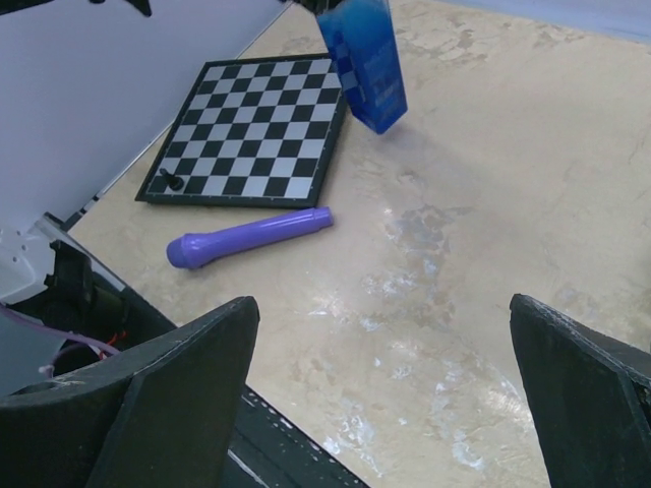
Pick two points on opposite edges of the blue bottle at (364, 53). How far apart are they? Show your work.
Physical size ~ 7.2 cm
Endpoints: (336, 68), (395, 39)
Size in pixels = sqrt((395 - 336)**2 + (68 - 39)**2) = 66 px
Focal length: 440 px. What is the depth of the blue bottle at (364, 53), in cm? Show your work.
Distance = focal length * physical size / size in pixels = 440 * 7.2 / 66 = 48.0 cm
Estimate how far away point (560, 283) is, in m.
0.50
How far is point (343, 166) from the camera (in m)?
0.66
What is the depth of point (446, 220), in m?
0.57
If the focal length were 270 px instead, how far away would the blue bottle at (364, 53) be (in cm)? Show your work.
Distance = focal length * physical size / size in pixels = 270 * 7.2 / 66 = 29.5 cm
